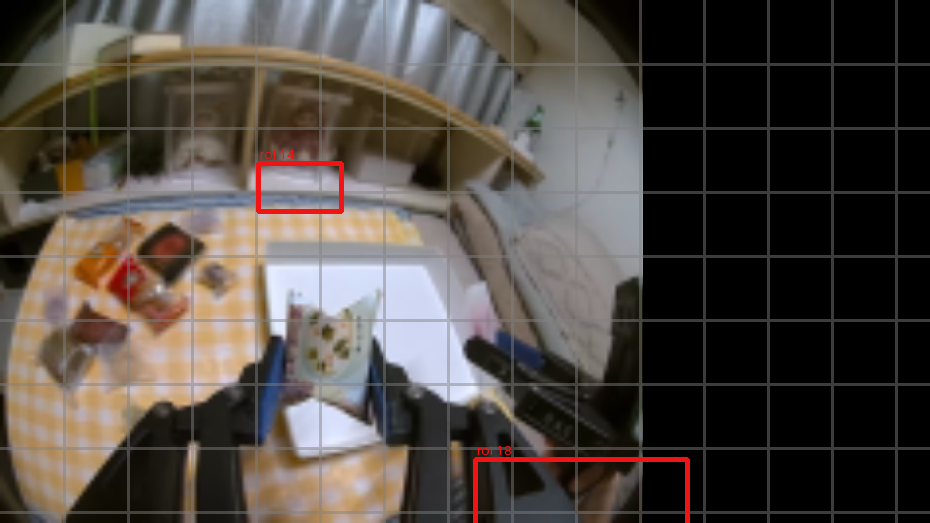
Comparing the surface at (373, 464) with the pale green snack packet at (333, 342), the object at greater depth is the surface at (373, 464).
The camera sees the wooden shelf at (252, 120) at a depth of 352 mm.
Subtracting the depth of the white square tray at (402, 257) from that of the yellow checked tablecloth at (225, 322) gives -133 mm.
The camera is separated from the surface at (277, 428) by 233 mm.
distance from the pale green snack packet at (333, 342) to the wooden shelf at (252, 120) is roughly 408 mm
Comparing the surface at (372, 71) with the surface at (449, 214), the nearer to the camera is the surface at (372, 71).
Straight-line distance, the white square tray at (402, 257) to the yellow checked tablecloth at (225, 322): 306 mm.
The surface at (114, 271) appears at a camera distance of 273 mm.
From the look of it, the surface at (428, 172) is 792 mm from the camera.
